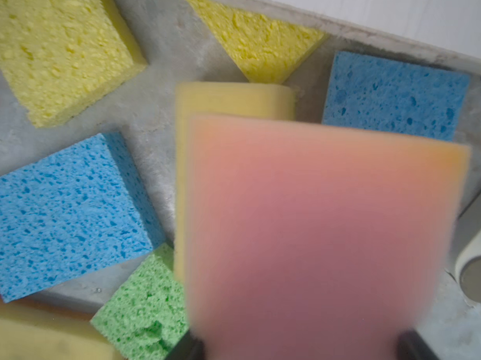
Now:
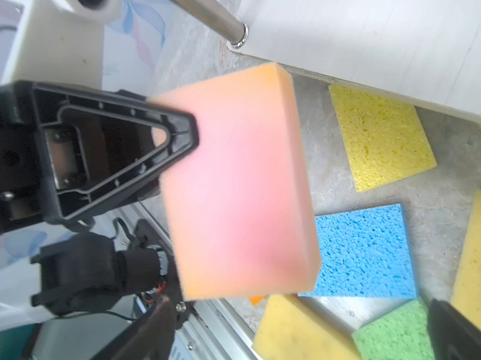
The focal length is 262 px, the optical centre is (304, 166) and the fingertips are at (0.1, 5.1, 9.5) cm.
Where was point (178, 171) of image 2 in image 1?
out of view
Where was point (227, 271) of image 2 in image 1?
out of view
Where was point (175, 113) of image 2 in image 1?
out of view
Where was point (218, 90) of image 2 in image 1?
out of view
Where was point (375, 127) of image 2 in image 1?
[27, 8]
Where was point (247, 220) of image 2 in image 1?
out of view
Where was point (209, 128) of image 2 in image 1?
out of view
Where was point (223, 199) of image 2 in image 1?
out of view
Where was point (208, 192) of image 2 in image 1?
out of view
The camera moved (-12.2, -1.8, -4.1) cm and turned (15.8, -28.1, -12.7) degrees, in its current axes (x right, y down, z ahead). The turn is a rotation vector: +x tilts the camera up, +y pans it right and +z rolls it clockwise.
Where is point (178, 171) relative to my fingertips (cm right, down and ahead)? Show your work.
In image 1: out of view, so can't triangulate
Estimated depth ≈ 13.1 cm
Right of the camera = (x - centre x) × depth / focal length = (178 - 304) × 13.1 / 262 = -6.3 cm
Down from the camera = (y - centre y) × depth / focal length = (171 - 166) × 13.1 / 262 = 0.2 cm
From the fingertips = (right, down, depth) - fingertips = (-6.3, 0.2, 13.1) - (0.1, 5.1, 9.5) = (-6.4, -4.9, 3.6) cm
Between the fingers? no
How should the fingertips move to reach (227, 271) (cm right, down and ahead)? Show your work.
In image 1: out of view, so can't triangulate
Estimated depth ≈ 13.0 cm
Right of the camera ≈ -3.8 cm
Down from the camera ≈ 4.9 cm
From the fingertips = (right, down, depth) - fingertips = (-3.8, 4.9, 13.0) - (0.1, 5.1, 9.5) = (-3.9, -0.2, 3.5) cm
Between the fingers? no
